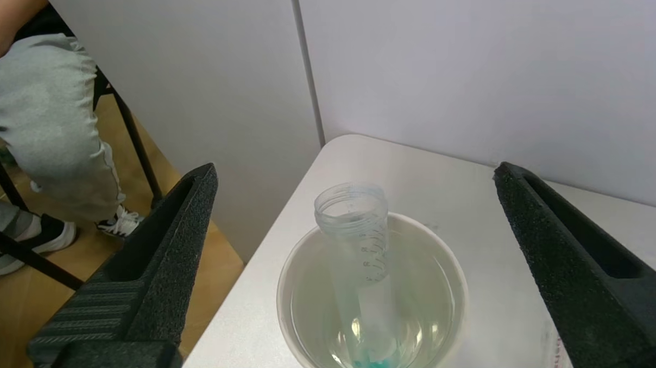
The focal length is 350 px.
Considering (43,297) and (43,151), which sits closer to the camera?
(43,151)

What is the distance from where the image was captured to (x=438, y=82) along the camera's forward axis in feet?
0.870

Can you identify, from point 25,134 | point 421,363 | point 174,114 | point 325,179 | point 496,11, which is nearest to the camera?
point 421,363

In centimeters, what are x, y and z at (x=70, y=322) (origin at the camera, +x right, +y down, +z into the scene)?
(-4.8, 2.6, 6.5)

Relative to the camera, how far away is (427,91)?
0.276m

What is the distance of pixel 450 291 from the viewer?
0.510ft

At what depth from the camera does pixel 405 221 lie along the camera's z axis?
183 mm

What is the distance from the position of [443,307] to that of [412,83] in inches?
7.16

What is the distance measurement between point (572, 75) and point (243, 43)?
27.4cm

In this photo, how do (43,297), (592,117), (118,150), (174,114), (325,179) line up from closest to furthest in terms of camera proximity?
(592,117) → (325,179) → (174,114) → (43,297) → (118,150)

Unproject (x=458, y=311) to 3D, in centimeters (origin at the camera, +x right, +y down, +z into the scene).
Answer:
(5.5, 5.4, 14.7)

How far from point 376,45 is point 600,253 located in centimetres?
22.2

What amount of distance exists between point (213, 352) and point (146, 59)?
0.390m

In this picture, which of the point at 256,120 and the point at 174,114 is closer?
the point at 256,120

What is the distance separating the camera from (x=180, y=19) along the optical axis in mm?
361

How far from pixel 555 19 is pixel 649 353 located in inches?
7.71

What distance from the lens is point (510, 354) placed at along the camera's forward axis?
22.0cm

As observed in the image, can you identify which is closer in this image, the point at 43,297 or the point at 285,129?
the point at 285,129

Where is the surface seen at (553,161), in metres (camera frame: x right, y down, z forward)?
(0.176, -0.017, 0.272)

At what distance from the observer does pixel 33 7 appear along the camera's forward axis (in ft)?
2.926

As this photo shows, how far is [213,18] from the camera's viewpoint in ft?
1.095

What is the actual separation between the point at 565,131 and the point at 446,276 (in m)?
0.164

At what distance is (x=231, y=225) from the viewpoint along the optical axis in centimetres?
91.0
